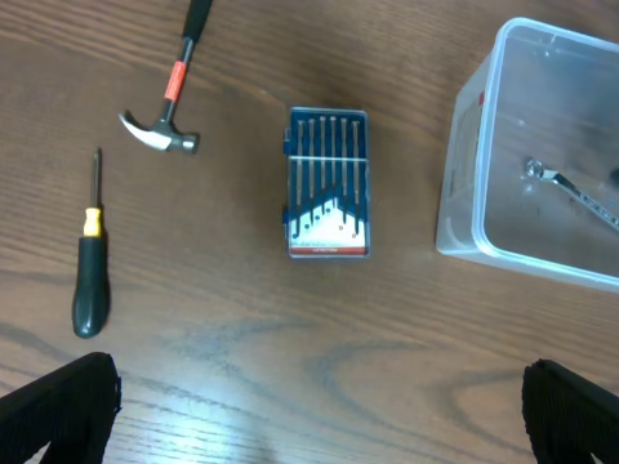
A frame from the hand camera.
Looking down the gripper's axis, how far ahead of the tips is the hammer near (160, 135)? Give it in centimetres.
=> The hammer near (160, 135) is 27.8 cm ahead.
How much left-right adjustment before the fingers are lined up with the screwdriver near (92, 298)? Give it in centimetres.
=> Maybe 17.4 cm left.
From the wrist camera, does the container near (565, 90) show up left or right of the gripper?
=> The container near (565, 90)? right.
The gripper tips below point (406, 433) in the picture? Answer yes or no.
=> No.
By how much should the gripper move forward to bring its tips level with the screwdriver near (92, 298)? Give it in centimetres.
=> Approx. 19.0 cm.
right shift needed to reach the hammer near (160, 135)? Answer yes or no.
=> No
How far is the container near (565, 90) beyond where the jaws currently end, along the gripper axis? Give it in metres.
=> 0.329 m forward.
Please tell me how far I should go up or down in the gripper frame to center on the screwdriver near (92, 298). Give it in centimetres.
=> You'd move 11.2 cm down.
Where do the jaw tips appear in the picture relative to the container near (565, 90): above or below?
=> The jaw tips appear below the container near (565, 90) in the picture.
